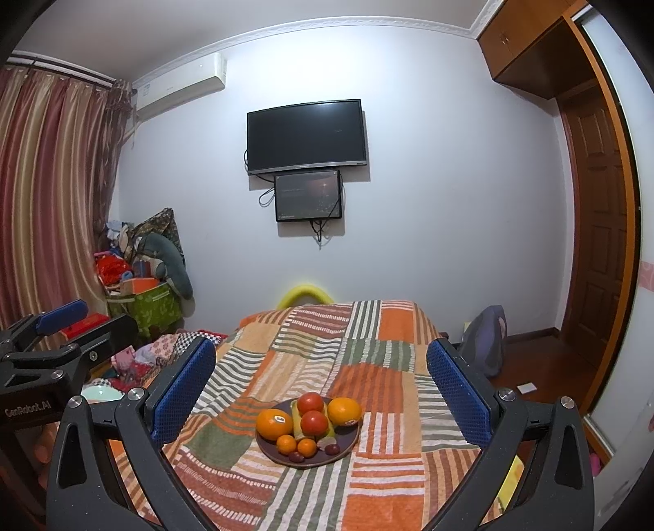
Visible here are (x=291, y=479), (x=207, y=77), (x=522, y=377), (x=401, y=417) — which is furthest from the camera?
(x=207, y=77)

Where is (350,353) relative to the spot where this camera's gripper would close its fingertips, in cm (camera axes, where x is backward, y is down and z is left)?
(-54.4, 19.3, -8.4)

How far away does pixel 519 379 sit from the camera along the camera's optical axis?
1126 millimetres

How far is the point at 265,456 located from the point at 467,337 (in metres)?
1.476

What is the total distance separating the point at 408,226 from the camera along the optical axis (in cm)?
145.5

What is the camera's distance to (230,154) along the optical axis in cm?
149.7

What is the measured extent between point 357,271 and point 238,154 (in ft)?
3.613

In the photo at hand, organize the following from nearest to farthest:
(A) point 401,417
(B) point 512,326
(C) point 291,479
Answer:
(C) point 291,479 < (A) point 401,417 < (B) point 512,326

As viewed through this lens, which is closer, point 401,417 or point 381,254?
point 401,417

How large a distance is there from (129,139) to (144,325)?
1.656 m

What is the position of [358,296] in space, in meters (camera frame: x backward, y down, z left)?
(-1.582, 0.160, -0.243)

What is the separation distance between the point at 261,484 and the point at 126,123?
270.9cm

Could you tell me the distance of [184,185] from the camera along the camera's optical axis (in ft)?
5.177

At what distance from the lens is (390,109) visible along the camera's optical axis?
1313 millimetres

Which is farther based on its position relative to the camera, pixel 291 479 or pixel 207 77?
pixel 207 77

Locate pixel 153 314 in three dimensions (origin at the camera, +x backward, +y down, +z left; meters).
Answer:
(-1.400, 0.291, 1.104)

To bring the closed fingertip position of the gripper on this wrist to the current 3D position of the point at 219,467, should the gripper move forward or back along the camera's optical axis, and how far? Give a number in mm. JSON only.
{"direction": "forward", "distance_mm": 177}

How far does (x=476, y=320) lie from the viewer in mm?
1399

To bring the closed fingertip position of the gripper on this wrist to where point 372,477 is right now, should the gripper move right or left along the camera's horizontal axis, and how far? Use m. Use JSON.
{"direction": "right", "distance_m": 0.079}

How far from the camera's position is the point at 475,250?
142.0 centimetres

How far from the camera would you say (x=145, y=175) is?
1.599m

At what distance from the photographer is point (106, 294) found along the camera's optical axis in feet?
4.287

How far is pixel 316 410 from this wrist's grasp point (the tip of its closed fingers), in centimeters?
34.0

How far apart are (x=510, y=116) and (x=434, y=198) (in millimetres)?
977

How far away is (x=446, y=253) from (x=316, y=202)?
0.866 m

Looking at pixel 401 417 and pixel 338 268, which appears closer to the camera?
pixel 401 417

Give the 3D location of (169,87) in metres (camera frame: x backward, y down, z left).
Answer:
(-1.295, -1.411, 1.156)
